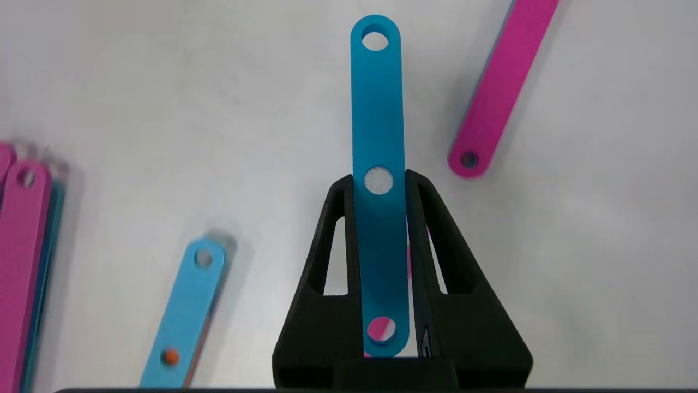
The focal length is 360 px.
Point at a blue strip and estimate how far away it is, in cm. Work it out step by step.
Position in the image: (378, 109)
Edge pixels: (354, 186), (404, 184)
Size in pixels = √((404 - 354)² + (186 - 184)²) = 50 px
Actual size ≈ 1.8 cm
Depth = focal length × actual size / size in pixels = 360 × 1.8 / 50 = 13.0 cm
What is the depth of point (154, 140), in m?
0.188
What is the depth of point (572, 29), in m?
0.190
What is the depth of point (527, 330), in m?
0.180
